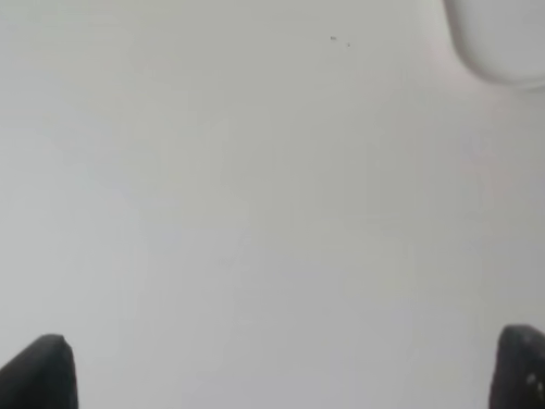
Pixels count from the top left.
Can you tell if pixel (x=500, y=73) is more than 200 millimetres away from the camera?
yes
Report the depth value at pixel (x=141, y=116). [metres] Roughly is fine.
Around 0.36 metres.
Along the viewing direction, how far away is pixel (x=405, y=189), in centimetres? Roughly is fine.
Its depth is about 35 centimetres.
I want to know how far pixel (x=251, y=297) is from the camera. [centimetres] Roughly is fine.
It's roughly 36 centimetres from the lens.
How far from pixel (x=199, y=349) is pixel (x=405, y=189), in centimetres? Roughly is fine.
Best guess: 14 centimetres.
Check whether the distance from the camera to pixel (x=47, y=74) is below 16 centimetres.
no
